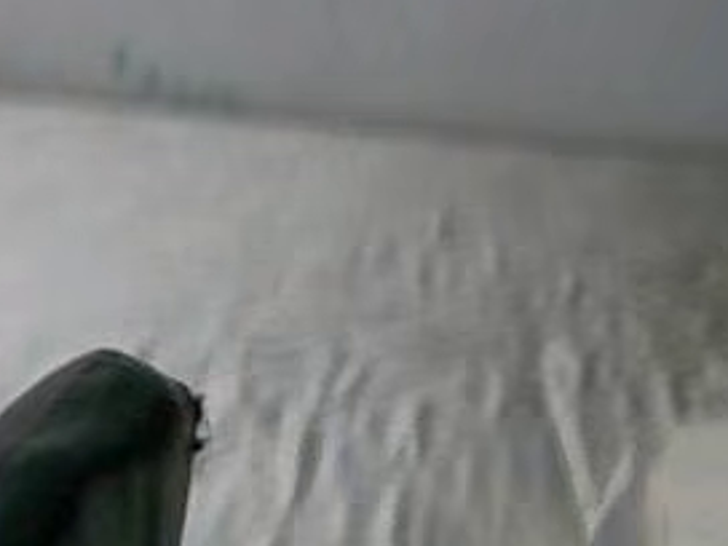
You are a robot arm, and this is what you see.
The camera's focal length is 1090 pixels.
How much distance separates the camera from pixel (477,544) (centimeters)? 70.2
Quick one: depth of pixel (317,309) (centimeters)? 98.0
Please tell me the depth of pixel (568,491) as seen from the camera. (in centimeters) 75.6
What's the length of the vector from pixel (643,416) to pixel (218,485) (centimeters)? 33.7
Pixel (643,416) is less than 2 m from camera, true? Yes
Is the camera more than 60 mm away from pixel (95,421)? Yes
